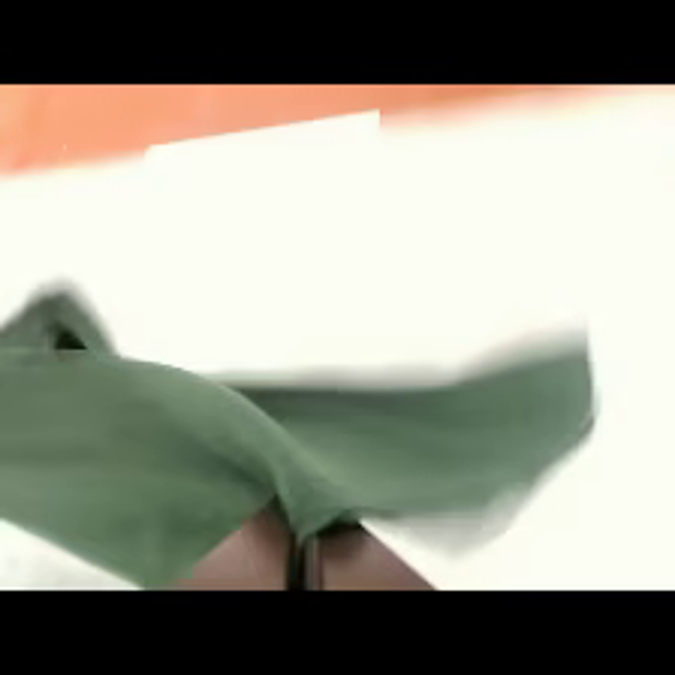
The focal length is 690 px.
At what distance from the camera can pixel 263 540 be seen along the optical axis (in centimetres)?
15.5

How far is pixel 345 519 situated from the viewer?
0.170 m

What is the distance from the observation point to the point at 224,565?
140mm

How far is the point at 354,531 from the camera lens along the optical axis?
0.526ft
